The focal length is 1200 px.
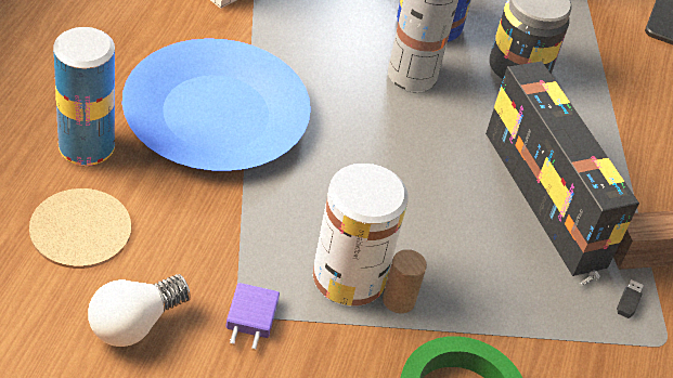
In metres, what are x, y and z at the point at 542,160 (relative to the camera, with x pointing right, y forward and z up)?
(0.193, 1.127, 0.026)

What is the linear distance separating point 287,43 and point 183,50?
118 millimetres

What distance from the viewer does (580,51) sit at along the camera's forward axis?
1.33m

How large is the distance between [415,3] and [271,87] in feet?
0.56

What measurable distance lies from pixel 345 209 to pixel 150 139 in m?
0.26

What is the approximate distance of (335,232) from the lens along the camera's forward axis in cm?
99.3

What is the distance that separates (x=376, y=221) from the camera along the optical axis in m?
0.97

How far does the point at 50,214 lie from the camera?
1076mm

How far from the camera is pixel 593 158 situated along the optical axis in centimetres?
108.7

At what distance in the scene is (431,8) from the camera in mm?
1164

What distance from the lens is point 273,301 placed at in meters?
1.03

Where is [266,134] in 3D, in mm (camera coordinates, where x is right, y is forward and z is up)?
(-69, 1175, 53)

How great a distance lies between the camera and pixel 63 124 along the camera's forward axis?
108.8cm

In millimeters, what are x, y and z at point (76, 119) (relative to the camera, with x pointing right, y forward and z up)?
(-235, 1075, 63)

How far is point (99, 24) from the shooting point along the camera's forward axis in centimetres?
126.0
